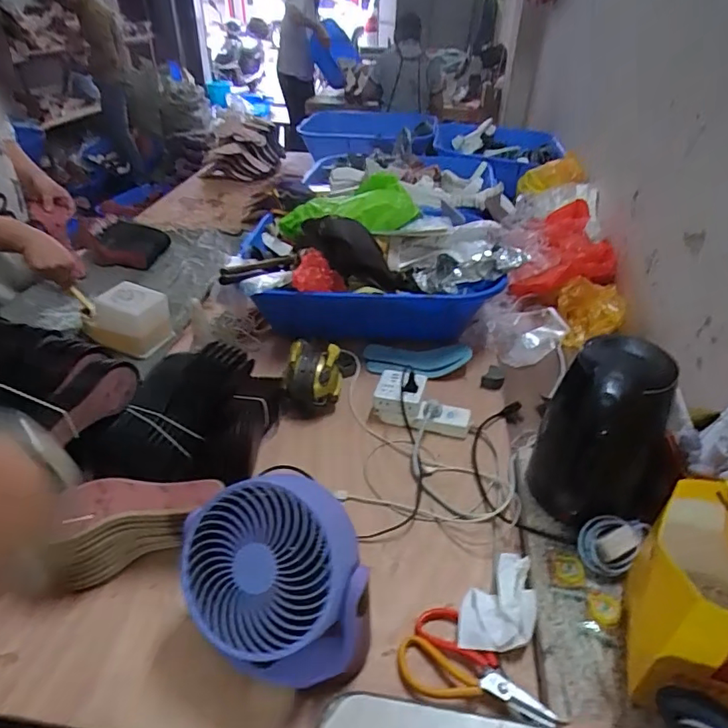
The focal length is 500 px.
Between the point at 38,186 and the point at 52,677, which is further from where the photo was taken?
the point at 38,186

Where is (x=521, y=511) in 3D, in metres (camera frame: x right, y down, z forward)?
(0.230, 0.216, 0.738)

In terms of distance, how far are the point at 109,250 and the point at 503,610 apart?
1345mm

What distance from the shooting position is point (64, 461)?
22.2 cm

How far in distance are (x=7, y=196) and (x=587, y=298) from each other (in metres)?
1.368

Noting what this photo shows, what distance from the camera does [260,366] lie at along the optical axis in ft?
3.811

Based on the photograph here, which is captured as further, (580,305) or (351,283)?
(580,305)

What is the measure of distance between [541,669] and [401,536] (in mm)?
240

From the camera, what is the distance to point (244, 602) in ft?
1.665

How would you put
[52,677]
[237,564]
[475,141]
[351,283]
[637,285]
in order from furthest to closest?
[475,141]
[637,285]
[351,283]
[52,677]
[237,564]

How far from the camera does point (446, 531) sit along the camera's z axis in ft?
2.475

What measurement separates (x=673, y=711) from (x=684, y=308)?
720mm

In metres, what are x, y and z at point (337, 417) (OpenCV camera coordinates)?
(-0.050, 0.102, 0.961)

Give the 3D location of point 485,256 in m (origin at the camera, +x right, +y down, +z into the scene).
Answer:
(0.245, -0.217, 1.019)

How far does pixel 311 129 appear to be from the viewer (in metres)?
1.975

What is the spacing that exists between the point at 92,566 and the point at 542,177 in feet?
5.541

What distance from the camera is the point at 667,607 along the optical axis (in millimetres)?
468

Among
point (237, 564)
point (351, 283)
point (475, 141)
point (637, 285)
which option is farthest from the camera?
point (475, 141)

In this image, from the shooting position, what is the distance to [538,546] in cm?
69.5

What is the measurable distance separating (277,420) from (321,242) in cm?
38.7

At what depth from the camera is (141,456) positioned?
2.574 feet

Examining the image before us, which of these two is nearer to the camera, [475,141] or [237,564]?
[237,564]

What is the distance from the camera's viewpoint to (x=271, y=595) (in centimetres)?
50.5
